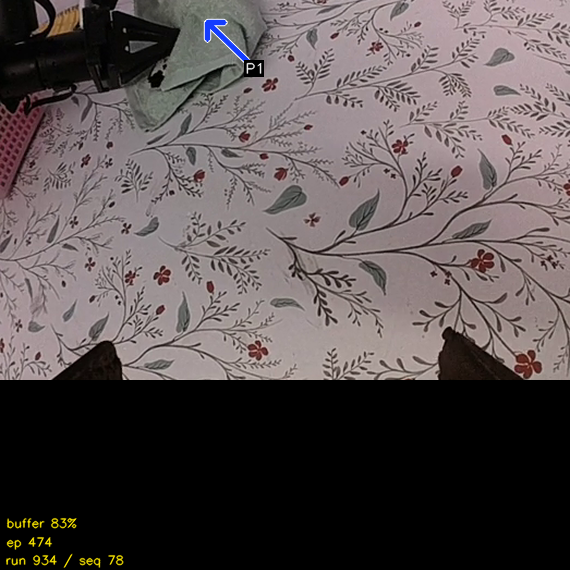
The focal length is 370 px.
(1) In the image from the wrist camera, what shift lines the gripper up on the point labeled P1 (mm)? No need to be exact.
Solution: Left: 72 mm, up: 77 mm.
